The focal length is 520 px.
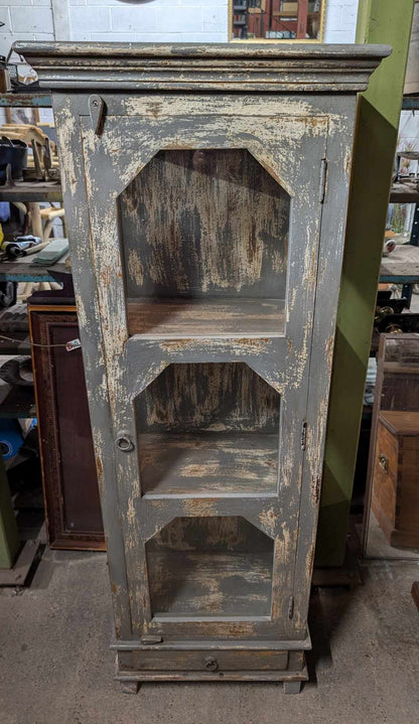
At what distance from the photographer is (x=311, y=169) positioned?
113cm

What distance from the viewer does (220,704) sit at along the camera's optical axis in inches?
67.5

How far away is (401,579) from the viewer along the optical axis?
2.17 metres

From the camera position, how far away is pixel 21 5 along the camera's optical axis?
3494 millimetres

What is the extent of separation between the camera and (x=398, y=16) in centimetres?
145

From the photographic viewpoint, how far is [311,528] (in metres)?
1.50

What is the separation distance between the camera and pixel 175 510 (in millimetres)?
1483

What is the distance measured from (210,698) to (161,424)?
93cm

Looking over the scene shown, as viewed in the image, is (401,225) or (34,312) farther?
(401,225)

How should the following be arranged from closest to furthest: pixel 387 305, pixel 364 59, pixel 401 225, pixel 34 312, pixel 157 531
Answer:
pixel 364 59 < pixel 157 531 < pixel 34 312 < pixel 387 305 < pixel 401 225

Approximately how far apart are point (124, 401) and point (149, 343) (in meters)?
0.18

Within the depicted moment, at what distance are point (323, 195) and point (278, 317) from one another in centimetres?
36

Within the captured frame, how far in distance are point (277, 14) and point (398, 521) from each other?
2948mm

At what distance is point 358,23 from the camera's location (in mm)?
1546

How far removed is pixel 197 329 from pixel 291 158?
18.3 inches

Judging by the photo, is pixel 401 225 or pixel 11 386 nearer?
pixel 11 386

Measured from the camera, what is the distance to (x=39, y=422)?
213 cm

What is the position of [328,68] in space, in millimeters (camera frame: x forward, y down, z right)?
(1052, -597, 243)

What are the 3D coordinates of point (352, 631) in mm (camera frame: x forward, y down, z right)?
(1954, 1022, 540)

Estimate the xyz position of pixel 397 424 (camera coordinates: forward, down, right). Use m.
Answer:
(2.12, 0.26, 0.77)

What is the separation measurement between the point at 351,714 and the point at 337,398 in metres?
1.03

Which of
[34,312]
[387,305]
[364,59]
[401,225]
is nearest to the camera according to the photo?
[364,59]

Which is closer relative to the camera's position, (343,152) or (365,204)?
(343,152)
